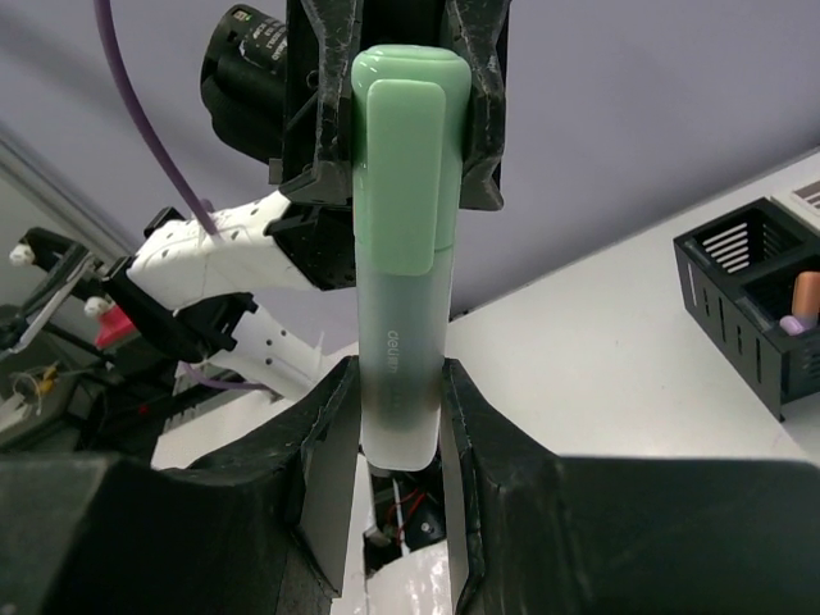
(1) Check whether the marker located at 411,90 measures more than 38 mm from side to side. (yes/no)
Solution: no
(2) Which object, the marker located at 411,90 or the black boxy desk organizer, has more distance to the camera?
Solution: black boxy desk organizer
